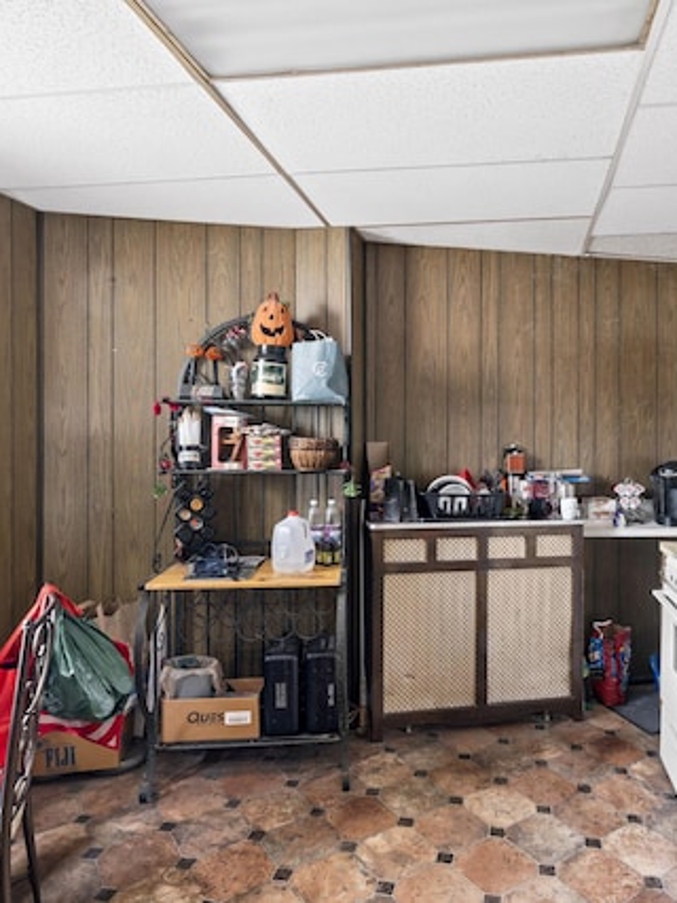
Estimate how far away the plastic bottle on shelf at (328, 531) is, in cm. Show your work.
Edge pixels: (328, 498), (328, 565)
Actual size: about 28.9 cm
Size in the image = 565 - 498 = 67 px
Focal length: about 630 px
Distance = focal length * actual size / size in the image = 630 * 28.9 / 67 = 271.7 cm
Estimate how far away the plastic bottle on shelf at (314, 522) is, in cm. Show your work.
Edge pixels: (313, 497), (318, 544)
Actual size: about 21.1 cm
Size in the image = sqrt((318 - 313)^2 + (544 - 497)^2) = 47 px
Distance = focal length * actual size / size in the image = 630 * 21.1 / 47 = 282.8 cm
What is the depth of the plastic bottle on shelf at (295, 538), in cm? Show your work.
Edge pixels: (293, 510), (293, 574)
Actual size: about 27.4 cm
Size in the image = 574 - 510 = 64 px
Distance = focal length * actual size / size in the image = 630 * 27.4 / 64 = 269.7 cm
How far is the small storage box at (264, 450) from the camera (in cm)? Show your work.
Edge pixels: (267, 424), (267, 471)
Actual size: about 20.6 cm
Size in the image = 471 - 424 = 47 px
Distance = focal length * actual size / size in the image = 630 * 20.6 / 47 = 276.1 cm
